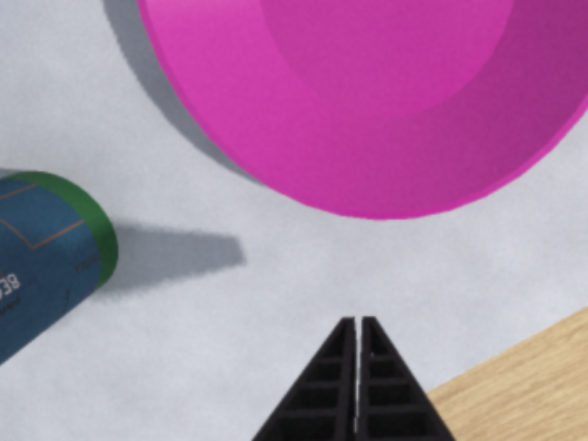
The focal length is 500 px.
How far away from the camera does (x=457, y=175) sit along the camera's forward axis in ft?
0.604

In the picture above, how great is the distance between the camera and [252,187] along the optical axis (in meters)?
0.224

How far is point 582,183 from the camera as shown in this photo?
0.192 meters

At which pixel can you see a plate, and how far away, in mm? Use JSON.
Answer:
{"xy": [387, 30], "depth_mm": 190}

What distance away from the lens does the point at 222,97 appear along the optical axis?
0.196m

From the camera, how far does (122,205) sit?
240mm

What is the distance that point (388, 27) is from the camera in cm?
18.9

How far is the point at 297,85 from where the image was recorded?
202 millimetres
